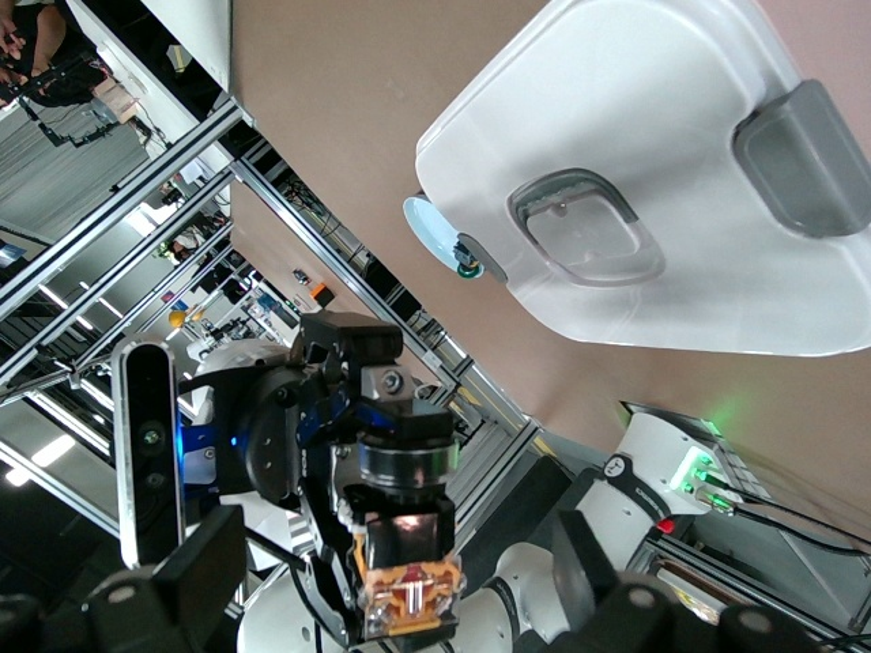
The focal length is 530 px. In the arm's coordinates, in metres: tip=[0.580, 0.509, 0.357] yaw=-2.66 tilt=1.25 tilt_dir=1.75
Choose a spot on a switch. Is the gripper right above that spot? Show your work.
Switch: at (410, 585)
Where the gripper would land: (739, 117)
Error right in the image ≈ 0.016 m (as if seen from straight overhead; perspective puts the point's pixel left of the landing spot)
Error up in the image ≈ -0.034 m
Image right, in the arm's axes = (cos(yaw), sin(yaw)) = (cos(-2.66), sin(-2.66)) = (-0.886, -0.463)
Image up, in the arm's axes = (-sin(yaw), cos(yaw)) = (0.463, -0.886)
Move = error right × image right + error up × image up = 0.016 × (-0.886, -0.463) + (-0.034) × (0.463, -0.886) = (-0.030, 0.023) m
Goal = tip + move = (0.580, 0.509) + (-0.030, 0.023) = (0.550, 0.532) m
Length of the move = √((-0.030)² + 0.023²) = 0.038 m
Lined up (within 0.02 m)? 0.038 ≥ 0.02, so no
